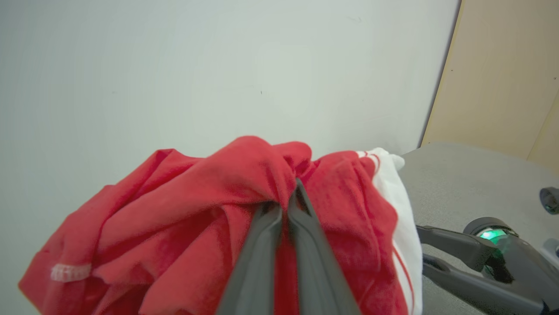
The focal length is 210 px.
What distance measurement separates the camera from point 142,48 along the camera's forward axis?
438mm

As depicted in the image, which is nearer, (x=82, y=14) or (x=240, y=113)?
(x=82, y=14)

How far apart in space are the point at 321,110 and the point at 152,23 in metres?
0.593

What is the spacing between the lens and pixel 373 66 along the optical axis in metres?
0.948

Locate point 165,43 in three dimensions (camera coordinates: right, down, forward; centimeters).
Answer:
(-25.5, -26.9, 46.2)

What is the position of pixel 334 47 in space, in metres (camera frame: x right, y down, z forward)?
(0.196, -0.432, 0.771)

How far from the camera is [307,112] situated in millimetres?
796

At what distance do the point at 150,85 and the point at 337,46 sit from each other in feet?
2.119

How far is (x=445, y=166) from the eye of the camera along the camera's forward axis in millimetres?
794

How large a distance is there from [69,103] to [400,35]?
125.4cm

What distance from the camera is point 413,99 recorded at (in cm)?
128.5

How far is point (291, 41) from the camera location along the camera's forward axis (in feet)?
2.156

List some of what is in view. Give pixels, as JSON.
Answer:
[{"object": "clothing", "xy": [196, 197]}]

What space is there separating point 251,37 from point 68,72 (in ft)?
1.360

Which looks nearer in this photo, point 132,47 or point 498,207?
point 132,47

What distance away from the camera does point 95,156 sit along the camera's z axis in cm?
44.7

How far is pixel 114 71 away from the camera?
0.423 m
